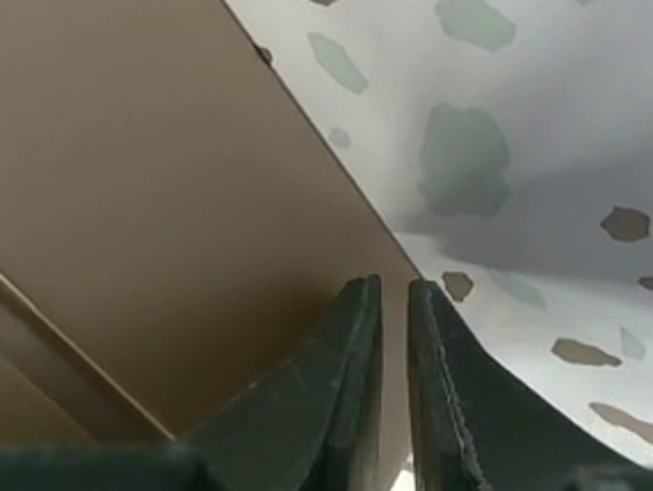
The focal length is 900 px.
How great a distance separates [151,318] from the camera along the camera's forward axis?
5.05 inches

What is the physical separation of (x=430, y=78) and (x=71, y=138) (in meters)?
0.048

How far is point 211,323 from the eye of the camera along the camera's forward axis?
0.444 ft

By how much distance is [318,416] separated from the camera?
99mm

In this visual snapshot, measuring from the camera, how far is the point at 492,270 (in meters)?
0.152

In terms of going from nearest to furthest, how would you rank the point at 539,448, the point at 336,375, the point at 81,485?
the point at 81,485
the point at 539,448
the point at 336,375

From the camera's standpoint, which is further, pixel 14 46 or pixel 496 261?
pixel 496 261

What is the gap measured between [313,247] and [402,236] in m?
0.019

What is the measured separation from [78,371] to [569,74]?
7.4cm

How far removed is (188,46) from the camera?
0.131 metres

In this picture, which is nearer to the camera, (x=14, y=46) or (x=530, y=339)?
(x=14, y=46)

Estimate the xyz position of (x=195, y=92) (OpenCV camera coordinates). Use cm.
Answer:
(-1.9, -2.2, 13.2)

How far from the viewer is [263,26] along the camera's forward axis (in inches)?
5.32

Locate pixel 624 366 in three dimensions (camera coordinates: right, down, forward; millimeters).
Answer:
(51, 21, 152)

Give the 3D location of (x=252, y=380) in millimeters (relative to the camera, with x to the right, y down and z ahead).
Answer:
(-8, 15, 100)

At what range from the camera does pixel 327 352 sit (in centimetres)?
11.4

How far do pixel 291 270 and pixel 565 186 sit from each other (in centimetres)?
4.6

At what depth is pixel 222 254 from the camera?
136mm

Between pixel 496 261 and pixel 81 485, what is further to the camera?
pixel 496 261

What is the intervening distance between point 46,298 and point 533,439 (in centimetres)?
6.6

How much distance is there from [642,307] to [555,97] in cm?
4.2

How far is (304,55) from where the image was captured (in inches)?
5.32

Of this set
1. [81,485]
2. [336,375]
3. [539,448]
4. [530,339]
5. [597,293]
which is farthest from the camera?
[530,339]
